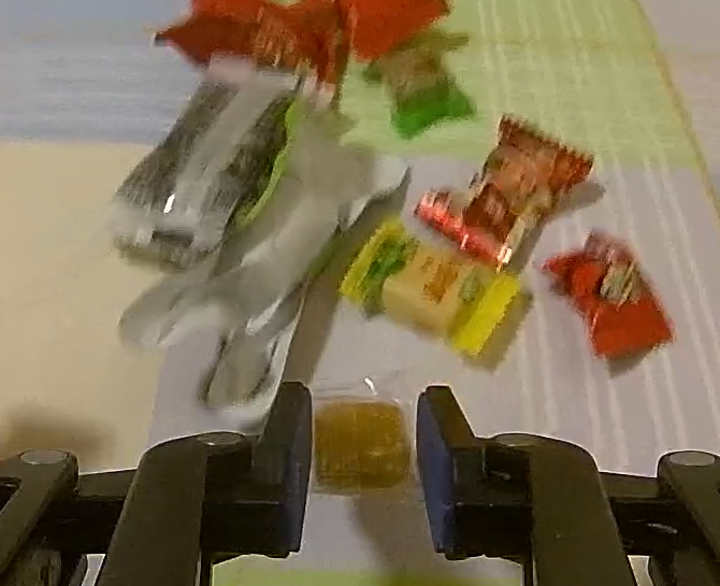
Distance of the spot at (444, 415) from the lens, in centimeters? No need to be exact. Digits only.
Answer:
12
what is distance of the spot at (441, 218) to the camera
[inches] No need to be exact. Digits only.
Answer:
10
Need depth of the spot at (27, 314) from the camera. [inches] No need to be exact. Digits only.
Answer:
9
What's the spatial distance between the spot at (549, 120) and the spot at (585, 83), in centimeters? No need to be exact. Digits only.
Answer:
3
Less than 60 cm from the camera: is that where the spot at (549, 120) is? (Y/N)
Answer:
Y
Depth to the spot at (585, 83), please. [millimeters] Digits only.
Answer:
304
